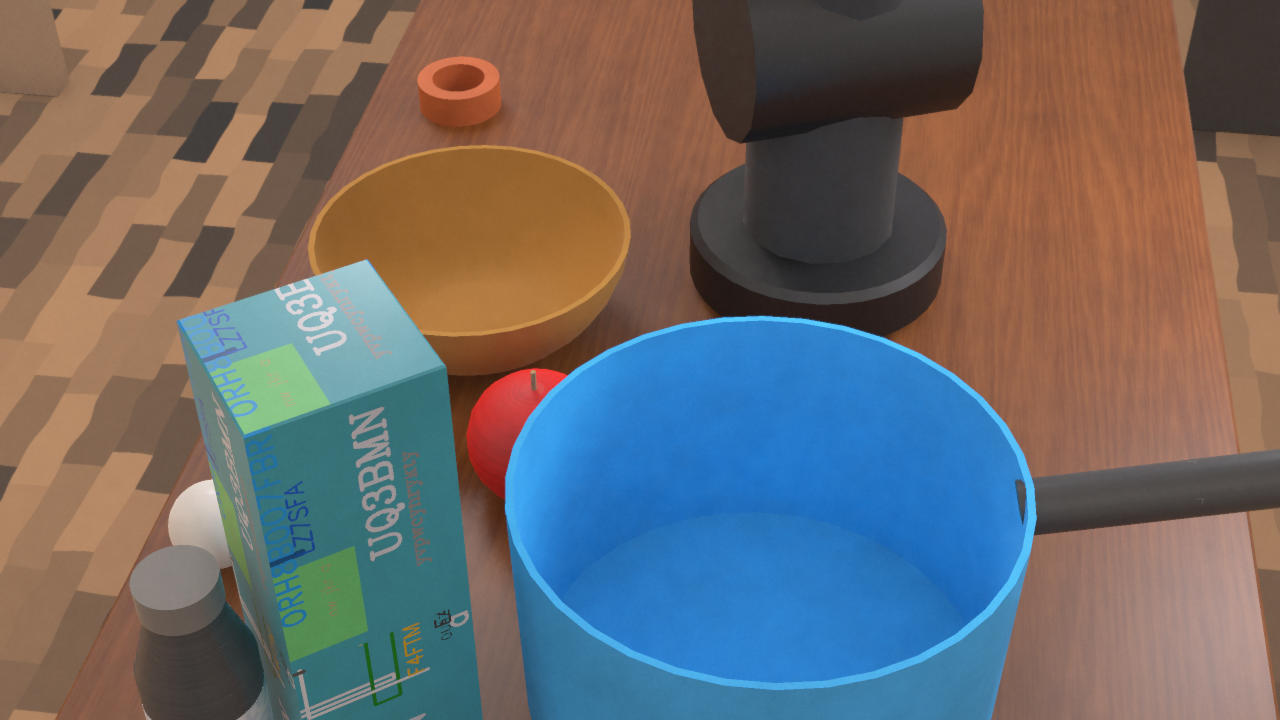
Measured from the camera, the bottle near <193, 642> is 60.2 cm away.
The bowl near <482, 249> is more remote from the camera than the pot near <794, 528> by 15.2 cm.
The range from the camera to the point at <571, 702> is 65.3 cm.
